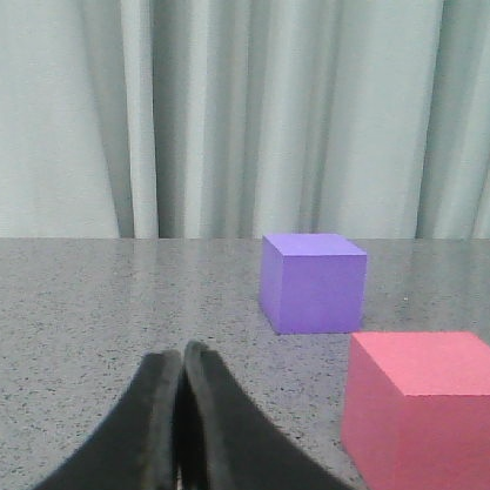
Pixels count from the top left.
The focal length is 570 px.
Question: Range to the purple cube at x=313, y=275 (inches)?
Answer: It's roughly 16.0 in from the lens.

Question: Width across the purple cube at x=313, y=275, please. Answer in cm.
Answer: Somewhere near 7.9 cm.

